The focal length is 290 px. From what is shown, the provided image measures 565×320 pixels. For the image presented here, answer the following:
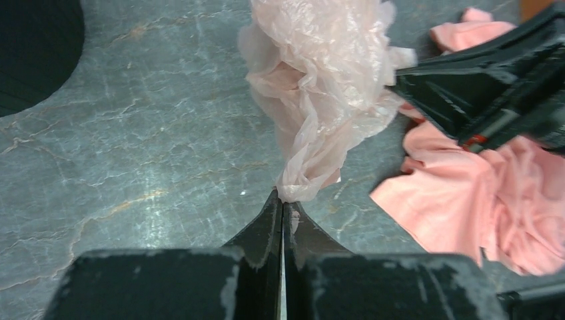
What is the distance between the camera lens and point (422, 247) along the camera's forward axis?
37.0 centimetres

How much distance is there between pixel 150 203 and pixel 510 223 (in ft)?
1.439

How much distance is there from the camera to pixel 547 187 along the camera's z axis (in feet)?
1.218

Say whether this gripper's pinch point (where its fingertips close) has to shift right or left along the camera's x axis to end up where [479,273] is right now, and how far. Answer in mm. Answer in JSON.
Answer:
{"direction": "right", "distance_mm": 23}

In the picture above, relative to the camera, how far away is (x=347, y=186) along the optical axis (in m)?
0.348

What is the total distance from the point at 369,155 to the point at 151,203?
0.833 ft

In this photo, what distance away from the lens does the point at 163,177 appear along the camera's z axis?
29.3 centimetres

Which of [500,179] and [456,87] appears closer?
[456,87]

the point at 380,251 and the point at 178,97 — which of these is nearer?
the point at 178,97

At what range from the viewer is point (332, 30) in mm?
165

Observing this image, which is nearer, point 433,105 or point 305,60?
point 305,60

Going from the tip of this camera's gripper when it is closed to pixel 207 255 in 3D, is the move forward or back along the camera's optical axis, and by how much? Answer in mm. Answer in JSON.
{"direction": "back", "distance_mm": 116}

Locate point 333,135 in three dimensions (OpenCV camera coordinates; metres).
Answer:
(0.027, -0.015, 0.167)

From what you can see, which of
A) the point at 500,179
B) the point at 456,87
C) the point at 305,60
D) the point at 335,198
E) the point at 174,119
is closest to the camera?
the point at 305,60

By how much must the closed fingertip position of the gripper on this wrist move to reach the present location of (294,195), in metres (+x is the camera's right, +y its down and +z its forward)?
(0.006, -0.003, -0.017)

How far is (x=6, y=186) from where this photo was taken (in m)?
0.257

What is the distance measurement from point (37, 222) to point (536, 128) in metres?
0.416

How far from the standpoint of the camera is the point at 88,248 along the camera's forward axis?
270 millimetres

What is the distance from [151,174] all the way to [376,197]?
256 mm

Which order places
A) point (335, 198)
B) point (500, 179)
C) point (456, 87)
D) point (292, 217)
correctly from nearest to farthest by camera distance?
point (292, 217) < point (456, 87) < point (335, 198) < point (500, 179)

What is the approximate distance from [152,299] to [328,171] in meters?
0.140

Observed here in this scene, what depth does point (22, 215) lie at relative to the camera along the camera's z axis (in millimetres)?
258

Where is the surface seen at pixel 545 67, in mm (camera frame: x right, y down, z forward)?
(162, -59, 179)

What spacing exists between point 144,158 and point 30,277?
0.142 metres

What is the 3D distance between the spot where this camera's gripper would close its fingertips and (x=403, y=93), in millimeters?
167

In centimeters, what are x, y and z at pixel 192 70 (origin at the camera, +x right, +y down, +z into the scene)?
(-10.1, -9.7, 30.7)

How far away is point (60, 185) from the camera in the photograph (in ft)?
0.878
